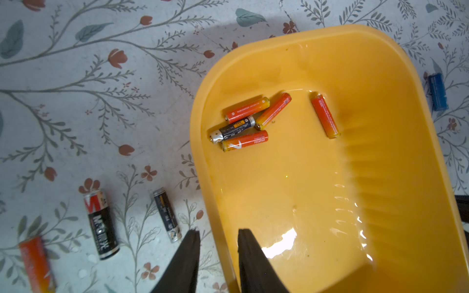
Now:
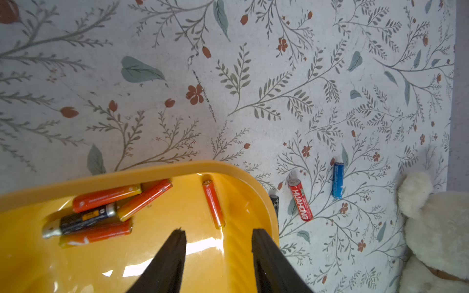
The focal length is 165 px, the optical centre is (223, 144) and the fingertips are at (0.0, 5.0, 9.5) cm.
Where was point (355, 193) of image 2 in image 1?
[460, 108]
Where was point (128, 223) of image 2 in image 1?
[266, 130]
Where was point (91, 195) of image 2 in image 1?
[236, 106]
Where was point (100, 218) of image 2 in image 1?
[246, 126]
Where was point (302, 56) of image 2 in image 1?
out of view
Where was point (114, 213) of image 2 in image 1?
[255, 122]
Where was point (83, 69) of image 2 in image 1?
[213, 23]
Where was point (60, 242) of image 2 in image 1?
[223, 146]
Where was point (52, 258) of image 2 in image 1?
[218, 161]
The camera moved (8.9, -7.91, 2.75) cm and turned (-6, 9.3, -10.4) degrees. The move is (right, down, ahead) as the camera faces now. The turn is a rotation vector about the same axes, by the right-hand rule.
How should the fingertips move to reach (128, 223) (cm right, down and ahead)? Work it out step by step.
Match in image 1: (266, 130)
Lens distortion: small
Corrected for the turn = (266, 130) rotated by (6, -9.3, 10.4) degrees = (242, 119)
Disparity in x = 242 - 128 = 114 px
Pixels from centre = 242 - 223 = 19 px
Depth = (focal length * move right - pixels from centre * move ahead) / disparity = (165 * 8.9 - 19 * 2.75) / 114 = (1468.5 - 52.25) / 114 = 1416.25 / 114 = 12.4 cm
Right of the camera ~ -7.1 cm
Down from the camera ~ 5.6 cm
Offset = (right, down, depth) - fingertips = (-7.1, 5.6, 12.4) - (0.0, 5.0, 9.5) = (-7.1, 0.6, 2.9) cm
Between the fingers? no
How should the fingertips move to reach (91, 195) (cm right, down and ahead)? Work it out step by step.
Match in image 1: (236, 106)
Lens distortion: small
Corrected for the turn = (236, 106) rotated by (6, -9.3, 10.4) degrees = (218, 88)
Disparity in x = 218 - 91 = 127 px
Pixels from centre = 218 - 223 = -5 px
Depth = (focal length * move right - pixels from centre * move ahead) / disparity = (165 * 8.9 - (-5) * 2.75) / 127 = (1468.5 - (-13.75)) / 127 = 1482.25 / 127 = 11.7 cm
Right of the camera ~ -9.4 cm
Down from the camera ~ 3.4 cm
Offset = (right, down, depth) - fingertips = (-9.4, 3.4, 11.7) - (0.0, 5.0, 9.5) = (-9.4, -1.6, 2.2) cm
Between the fingers? no
